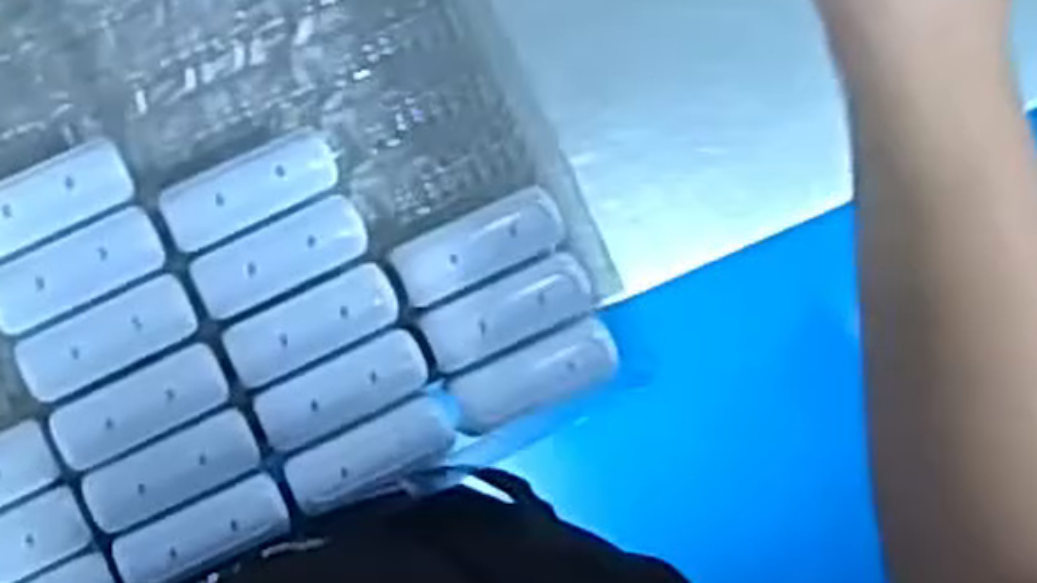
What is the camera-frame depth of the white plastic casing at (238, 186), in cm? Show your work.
Opposite edges: (165, 229), (333, 150)
Real size across the line of sight ~ 8.0 cm
Size in the image = sqrt((333 - 165)**2 + (229 - 150)**2) = 186 px
Focal length ~ 1360 px
Distance from the camera = focal length * real size / size in the image = 1360 * 8.0 / 186 = 58.5 cm
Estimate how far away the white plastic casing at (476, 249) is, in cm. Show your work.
Opposite edges: (399, 284), (560, 210)
Real size across the line of sight ~ 7.7 cm
Size in the image = sqrt((560 - 399)**2 + (284 - 210)**2) = 177 px
Distance from the camera = focal length * real size / size in the image = 1360 * 7.7 / 177 = 59.2 cm
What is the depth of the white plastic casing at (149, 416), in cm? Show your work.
Opposite edges: (55, 449), (223, 370)
Real size across the line of sight ~ 7.9 cm
Size in the image = sqrt((223 - 55)**2 + (449 - 370)**2) = 186 px
Distance from the camera = focal length * real size / size in the image = 1360 * 7.9 / 186 = 57.8 cm
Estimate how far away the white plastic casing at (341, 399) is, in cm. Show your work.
Opposite edges: (260, 432), (423, 354)
Real size across the line of sight ~ 7.9 cm
Size in the image = sqrt((423 - 260)**2 + (432 - 354)**2) = 181 px
Distance from the camera = focal length * real size / size in the image = 1360 * 7.9 / 181 = 59.4 cm
